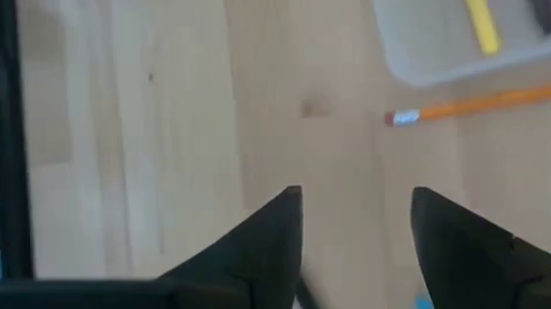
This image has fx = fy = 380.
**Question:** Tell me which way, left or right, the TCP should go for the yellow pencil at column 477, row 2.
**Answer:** Right

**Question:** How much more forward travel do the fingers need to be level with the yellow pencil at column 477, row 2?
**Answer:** About 14.0 centimeters

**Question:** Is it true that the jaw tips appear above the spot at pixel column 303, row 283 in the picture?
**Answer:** Yes

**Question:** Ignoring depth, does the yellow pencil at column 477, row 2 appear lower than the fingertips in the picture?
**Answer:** No

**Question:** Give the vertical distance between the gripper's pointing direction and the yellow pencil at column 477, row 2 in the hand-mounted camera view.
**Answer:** Up by 5.5 centimeters

